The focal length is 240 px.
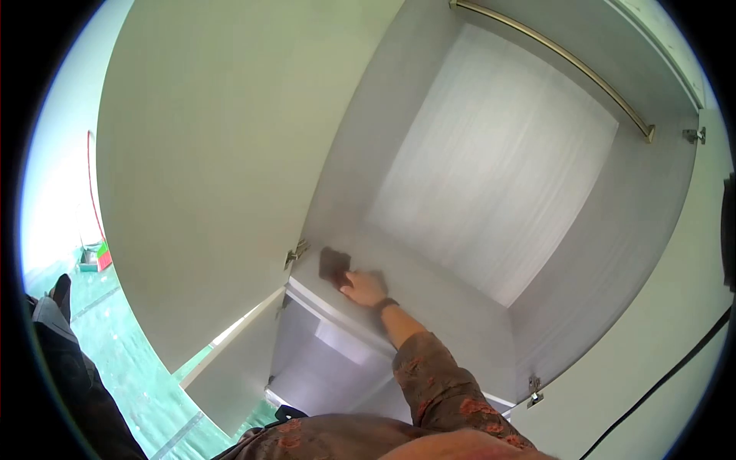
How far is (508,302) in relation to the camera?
94.8 centimetres

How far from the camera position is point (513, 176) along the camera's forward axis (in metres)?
0.80

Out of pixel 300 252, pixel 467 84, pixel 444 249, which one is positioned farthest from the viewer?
pixel 444 249

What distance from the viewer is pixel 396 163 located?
3.092ft

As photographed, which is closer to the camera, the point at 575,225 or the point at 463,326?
the point at 575,225

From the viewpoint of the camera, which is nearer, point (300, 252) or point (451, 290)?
point (300, 252)

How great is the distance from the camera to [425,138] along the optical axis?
0.88m

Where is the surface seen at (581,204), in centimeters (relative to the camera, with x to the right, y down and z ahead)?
(85.8, -12.5, 73.0)

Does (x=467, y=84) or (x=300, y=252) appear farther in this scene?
(x=467, y=84)

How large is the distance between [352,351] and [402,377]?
1306 mm

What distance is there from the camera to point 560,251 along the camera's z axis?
813 millimetres

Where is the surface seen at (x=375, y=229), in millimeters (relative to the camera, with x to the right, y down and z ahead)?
(-21, -18, 1032)

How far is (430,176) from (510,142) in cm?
36.0

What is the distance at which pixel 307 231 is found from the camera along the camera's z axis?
1019 mm

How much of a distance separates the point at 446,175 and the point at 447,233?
0.24 m

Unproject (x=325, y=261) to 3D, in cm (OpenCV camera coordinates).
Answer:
(-16.8, 8.7, 70.6)

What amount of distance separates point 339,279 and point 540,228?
2.666 ft

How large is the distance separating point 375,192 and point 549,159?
75.6cm

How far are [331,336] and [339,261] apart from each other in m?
1.05

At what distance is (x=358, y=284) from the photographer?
2.043ft

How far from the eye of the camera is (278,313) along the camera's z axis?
2.075 ft

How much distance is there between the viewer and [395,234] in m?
1.02

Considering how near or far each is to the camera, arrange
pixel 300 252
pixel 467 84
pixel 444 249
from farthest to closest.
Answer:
1. pixel 444 249
2. pixel 467 84
3. pixel 300 252
